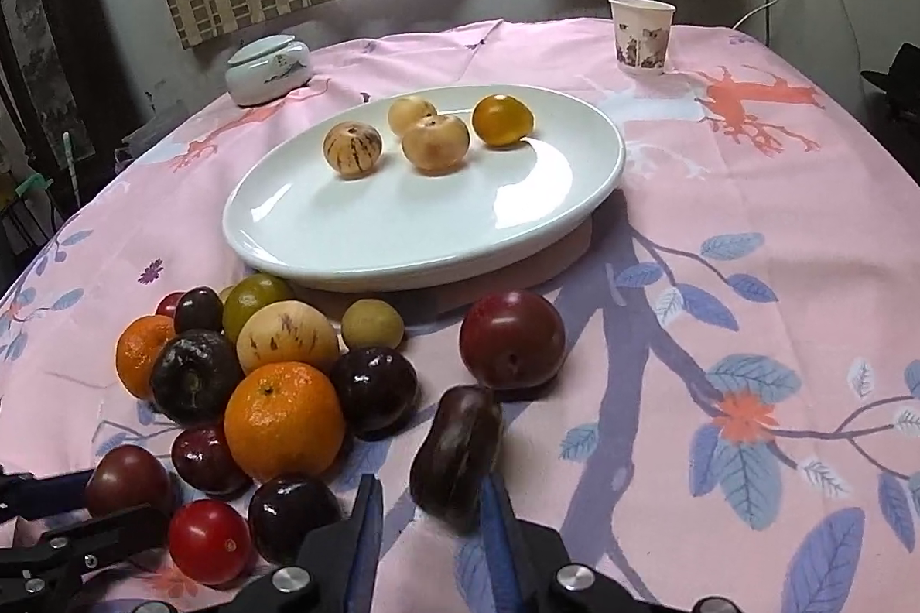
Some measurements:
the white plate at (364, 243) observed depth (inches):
10
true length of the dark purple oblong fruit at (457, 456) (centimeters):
4
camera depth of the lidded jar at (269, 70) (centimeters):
55
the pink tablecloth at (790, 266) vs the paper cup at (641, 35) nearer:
pink tablecloth
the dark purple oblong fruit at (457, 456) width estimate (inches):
1
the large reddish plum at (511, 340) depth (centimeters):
17
